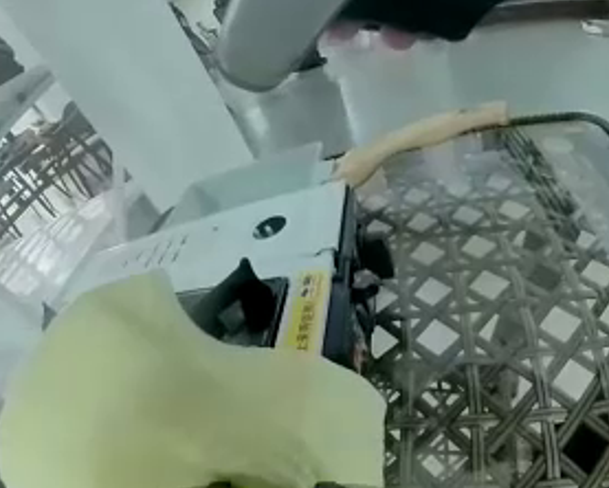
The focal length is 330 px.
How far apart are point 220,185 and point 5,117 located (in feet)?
3.023

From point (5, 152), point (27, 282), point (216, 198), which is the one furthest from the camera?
point (5, 152)

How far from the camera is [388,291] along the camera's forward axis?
0.265 m

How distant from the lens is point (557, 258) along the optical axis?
0.228m

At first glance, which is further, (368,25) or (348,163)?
(348,163)

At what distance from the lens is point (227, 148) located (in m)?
0.866

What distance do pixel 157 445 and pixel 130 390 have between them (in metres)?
0.019

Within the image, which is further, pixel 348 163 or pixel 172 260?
pixel 348 163

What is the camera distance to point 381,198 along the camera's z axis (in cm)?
35.9

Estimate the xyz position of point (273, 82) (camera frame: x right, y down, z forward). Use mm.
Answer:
(-9, -53, 106)

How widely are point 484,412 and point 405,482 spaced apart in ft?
0.207

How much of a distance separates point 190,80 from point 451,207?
71.9 cm

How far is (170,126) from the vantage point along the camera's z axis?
71.6cm

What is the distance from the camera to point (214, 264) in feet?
0.662

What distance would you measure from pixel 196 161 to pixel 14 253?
1012 millimetres

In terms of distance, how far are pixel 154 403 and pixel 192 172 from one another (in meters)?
0.773

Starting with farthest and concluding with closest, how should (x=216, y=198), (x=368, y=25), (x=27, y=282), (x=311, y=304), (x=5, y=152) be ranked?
(x=5, y=152) → (x=27, y=282) → (x=216, y=198) → (x=311, y=304) → (x=368, y=25)

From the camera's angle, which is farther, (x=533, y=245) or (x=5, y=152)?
(x=5, y=152)

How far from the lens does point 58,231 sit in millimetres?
971

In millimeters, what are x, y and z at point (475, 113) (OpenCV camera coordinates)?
(144, -115, 271)

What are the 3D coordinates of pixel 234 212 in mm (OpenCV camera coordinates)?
(-52, -25, 246)

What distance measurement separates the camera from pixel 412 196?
34.5 centimetres

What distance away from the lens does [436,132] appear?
0.935 feet
